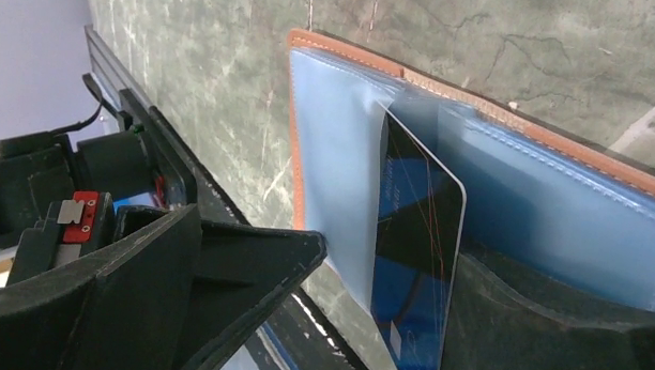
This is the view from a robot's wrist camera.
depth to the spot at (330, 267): 8.8 in
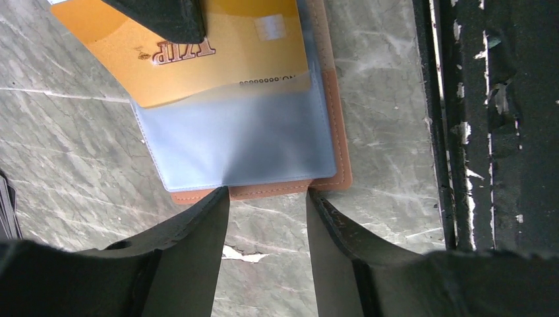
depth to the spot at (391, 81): 4.5 in
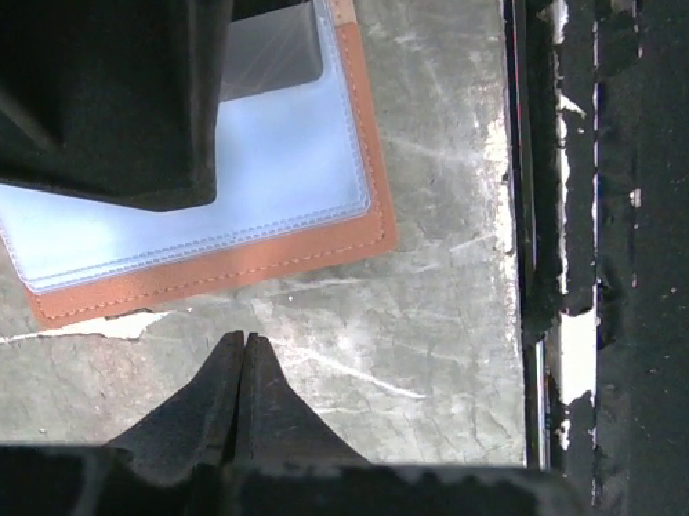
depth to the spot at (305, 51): 5.8 in
